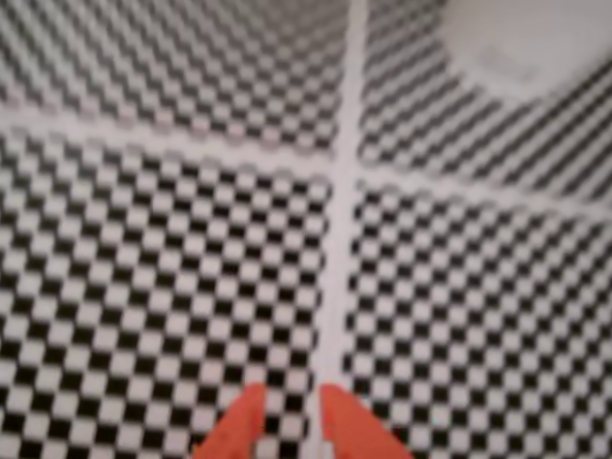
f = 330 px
Range to the cup at (516, 42) in centimetres? Spell it out.
Answer: Twelve centimetres.
Range to the point at (263, 368) in centimetres? Spell it out.
Answer: Ten centimetres.
Range to the point at (282, 250) in centimetres? Spell it out.
Answer: Eleven centimetres.
Range to the point at (371, 36) in centimetres? Spell it out.
Answer: Fourteen centimetres.
